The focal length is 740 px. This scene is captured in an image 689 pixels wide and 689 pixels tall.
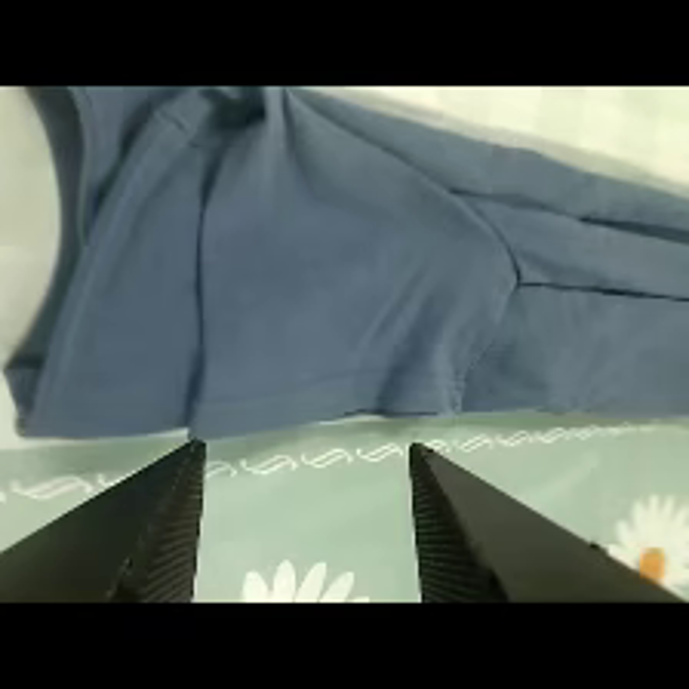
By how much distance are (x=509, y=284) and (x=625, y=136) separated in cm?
13.6

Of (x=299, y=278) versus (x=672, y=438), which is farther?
(x=672, y=438)

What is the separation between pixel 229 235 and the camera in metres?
0.34

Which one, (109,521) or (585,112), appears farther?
(585,112)

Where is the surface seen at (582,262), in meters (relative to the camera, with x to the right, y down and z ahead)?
(0.169, -0.060, 0.476)

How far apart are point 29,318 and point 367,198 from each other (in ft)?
0.58

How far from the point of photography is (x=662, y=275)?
521mm

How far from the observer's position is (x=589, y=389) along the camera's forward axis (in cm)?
49.5

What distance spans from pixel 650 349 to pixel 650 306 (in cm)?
3.1

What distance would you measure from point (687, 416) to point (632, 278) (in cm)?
13.1

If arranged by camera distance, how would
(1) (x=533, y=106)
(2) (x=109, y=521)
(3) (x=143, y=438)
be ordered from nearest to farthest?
(2) (x=109, y=521), (3) (x=143, y=438), (1) (x=533, y=106)

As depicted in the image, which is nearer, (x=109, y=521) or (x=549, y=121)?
(x=109, y=521)

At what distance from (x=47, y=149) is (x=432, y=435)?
25.3 cm

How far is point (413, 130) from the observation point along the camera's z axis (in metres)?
0.39

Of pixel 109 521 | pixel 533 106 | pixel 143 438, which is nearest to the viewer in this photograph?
pixel 109 521

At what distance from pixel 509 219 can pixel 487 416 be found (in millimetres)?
119

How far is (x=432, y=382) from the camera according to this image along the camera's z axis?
42.2 cm

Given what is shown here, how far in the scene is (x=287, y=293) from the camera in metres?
0.37

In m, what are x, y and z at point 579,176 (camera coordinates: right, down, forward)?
(0.162, -0.113, 0.463)

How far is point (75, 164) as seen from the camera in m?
0.31

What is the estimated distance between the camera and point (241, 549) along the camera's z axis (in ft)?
1.21

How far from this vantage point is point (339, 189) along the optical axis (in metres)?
0.37

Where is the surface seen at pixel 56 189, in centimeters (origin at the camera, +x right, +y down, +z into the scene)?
(-10.9, -6.9, 30.5)
